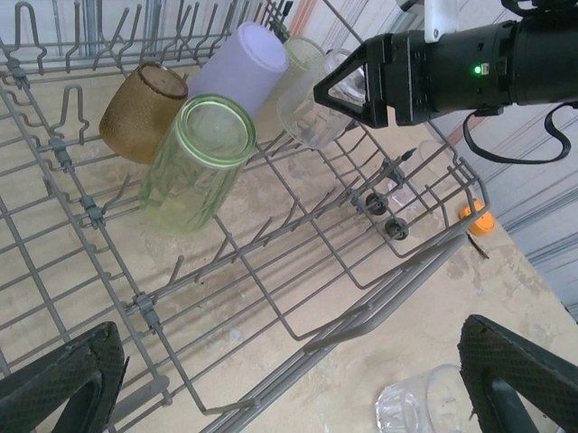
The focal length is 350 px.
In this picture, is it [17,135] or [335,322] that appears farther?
[17,135]

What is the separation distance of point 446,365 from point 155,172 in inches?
12.99

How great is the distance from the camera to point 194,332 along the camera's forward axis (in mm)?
351

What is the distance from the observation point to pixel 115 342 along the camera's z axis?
0.299 ft

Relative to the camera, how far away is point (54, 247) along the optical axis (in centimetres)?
33.5

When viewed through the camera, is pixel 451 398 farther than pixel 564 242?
No

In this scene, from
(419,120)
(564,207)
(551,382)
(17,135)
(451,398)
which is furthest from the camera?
(564,207)

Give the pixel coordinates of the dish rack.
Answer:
(379, 306)

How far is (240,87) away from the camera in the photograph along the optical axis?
1.161 ft

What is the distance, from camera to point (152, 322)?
1.000ft

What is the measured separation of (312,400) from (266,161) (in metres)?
0.285

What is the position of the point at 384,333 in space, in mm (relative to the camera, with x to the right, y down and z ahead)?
(124, 150, 440)

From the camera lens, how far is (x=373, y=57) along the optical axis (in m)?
0.256

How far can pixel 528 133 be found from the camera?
66.7 cm

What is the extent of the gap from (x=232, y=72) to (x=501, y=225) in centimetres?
67.1

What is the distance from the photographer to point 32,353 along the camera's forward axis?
28.2cm

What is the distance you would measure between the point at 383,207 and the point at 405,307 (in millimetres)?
146

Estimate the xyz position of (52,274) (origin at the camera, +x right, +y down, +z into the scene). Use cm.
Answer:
(-21.6, 5.6, 32.3)
